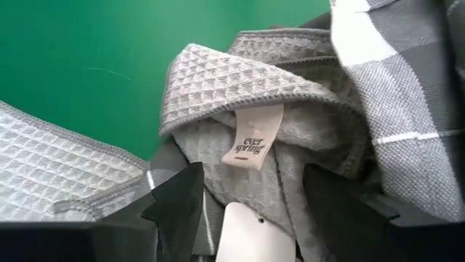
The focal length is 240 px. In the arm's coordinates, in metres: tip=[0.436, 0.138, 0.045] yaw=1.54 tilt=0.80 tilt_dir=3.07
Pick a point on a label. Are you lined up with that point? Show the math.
Label: at (253, 138)
Going straight down, the gripper lands at: (257, 174)
Error right in the image ≈ -0.002 m
Error up in the image ≈ 0.014 m
Image right, in the arm's axes = (cos(yaw), sin(yaw)) = (cos(1.54), sin(1.54)) = (0.031, 1.000)
Image up, in the arm's axes = (-sin(yaw), cos(yaw)) = (-1.000, 0.031)
Move = error right × image right + error up × image up = -0.002 × (0.031, 1.000) + 0.014 × (-1.000, 0.031) = (-0.014, -0.002) m
Target = tip + move = (0.436, 0.138) + (-0.014, -0.002) = (0.422, 0.136) m
Distance to move = √((-0.014)² + (-0.002)²) = 0.014 m
Lined up (within 0.02 m)? 0.014 < 0.02, so yes
